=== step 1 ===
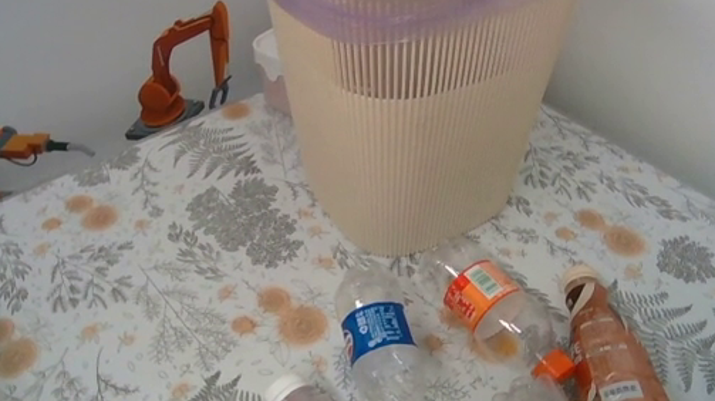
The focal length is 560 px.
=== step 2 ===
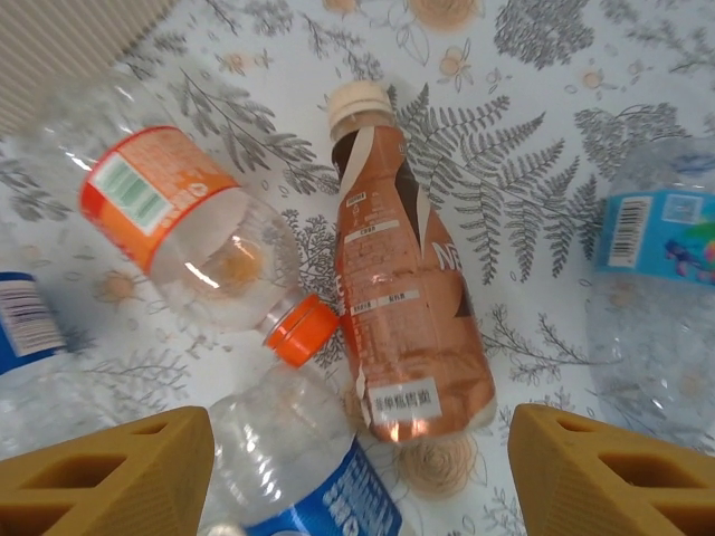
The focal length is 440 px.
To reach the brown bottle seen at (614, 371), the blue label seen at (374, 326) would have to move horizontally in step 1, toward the right.
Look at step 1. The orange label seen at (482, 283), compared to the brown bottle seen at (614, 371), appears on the left side in the image.
